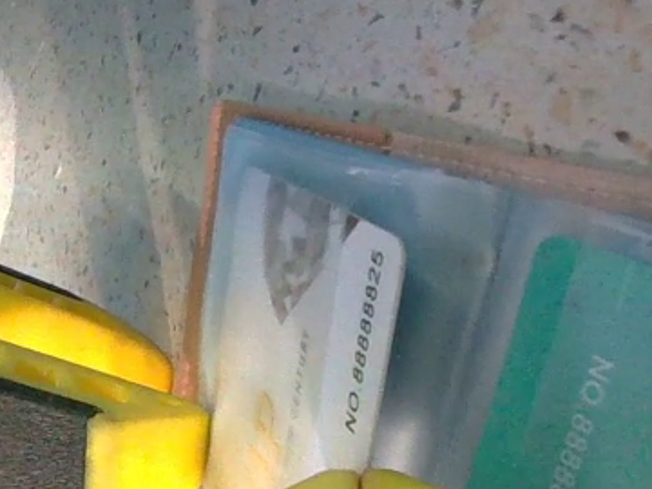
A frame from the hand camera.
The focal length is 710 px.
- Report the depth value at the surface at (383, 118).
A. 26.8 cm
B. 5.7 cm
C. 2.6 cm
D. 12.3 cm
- D
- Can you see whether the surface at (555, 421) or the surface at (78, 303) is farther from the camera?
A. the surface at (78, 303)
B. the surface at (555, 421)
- A
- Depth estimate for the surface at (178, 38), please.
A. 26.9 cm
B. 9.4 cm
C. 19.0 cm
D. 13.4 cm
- C
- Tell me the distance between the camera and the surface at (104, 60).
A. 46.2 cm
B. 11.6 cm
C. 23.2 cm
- C
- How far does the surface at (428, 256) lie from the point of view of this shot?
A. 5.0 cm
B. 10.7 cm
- B
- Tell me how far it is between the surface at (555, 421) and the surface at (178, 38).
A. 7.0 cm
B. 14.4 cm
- B
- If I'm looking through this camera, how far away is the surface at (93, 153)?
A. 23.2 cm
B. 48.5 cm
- A
